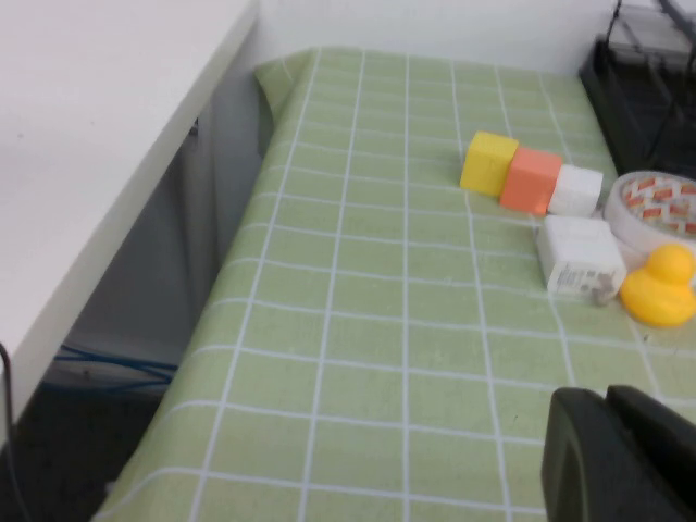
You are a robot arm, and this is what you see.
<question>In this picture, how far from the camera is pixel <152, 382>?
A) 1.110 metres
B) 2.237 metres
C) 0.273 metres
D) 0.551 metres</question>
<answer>A</answer>
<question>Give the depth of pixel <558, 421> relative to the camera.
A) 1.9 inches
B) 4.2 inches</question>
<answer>B</answer>
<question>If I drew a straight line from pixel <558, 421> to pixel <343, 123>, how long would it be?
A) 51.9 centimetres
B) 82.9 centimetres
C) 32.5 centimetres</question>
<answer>A</answer>
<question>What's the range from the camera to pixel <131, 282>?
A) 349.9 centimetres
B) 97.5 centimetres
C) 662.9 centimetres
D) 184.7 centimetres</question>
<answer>B</answer>
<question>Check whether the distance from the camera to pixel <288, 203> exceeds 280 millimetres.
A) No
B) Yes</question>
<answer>B</answer>
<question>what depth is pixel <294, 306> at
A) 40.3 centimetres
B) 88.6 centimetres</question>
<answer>A</answer>
